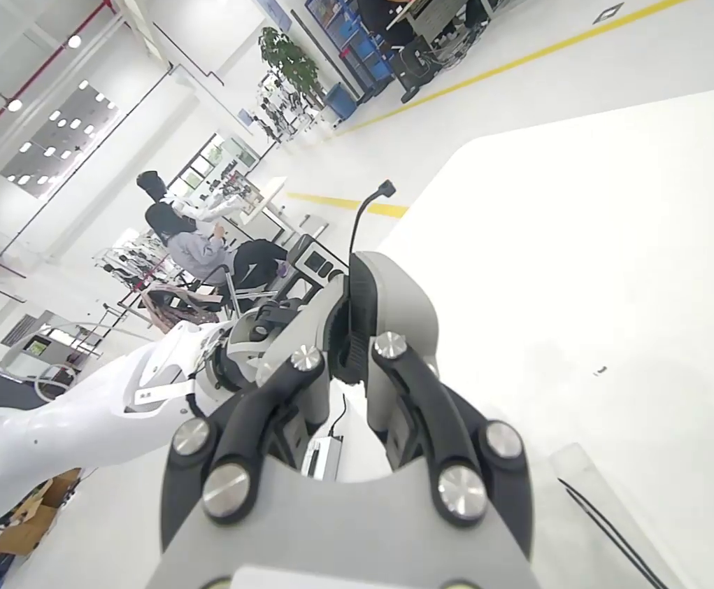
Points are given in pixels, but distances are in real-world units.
<question>What distance separates the spot at (240, 43) from the spot at (647, 313)?</question>
<answer>6.78 metres</answer>
<question>Is the distance from the camera to the spot at (578, 259) greater than the distance to the spot at (658, 572)? Answer yes or no.</question>
<answer>yes</answer>
<question>Which is at less depth: the spot at (44, 582) or the spot at (17, 51)?</question>
<answer>the spot at (44, 582)</answer>
<question>Give the depth of the spot at (322, 31) relative to the camera.</question>
<answer>4.11 metres</answer>
<question>Need depth of the spot at (647, 313) from the camera.</question>
<answer>0.30 metres</answer>
